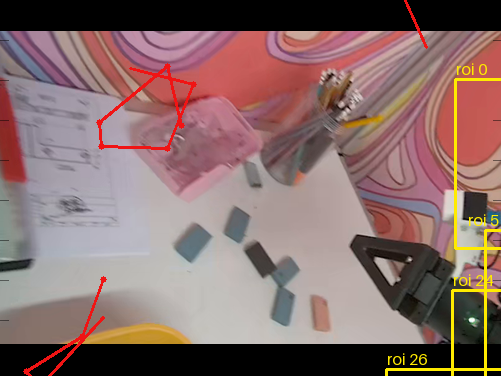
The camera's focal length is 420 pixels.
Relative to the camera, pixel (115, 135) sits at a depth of 57.3 cm.
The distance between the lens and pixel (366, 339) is 61.8 cm.
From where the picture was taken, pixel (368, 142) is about 89.9 cm away.
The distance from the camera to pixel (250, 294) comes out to 55.3 cm.
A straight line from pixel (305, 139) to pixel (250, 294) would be 24.2 cm long.
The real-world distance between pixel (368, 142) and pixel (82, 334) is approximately 66.4 cm.
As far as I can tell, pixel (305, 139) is 65.6 cm from the camera.
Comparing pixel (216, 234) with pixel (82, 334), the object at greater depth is pixel (216, 234).
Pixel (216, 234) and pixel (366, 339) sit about 27.8 cm from each other.
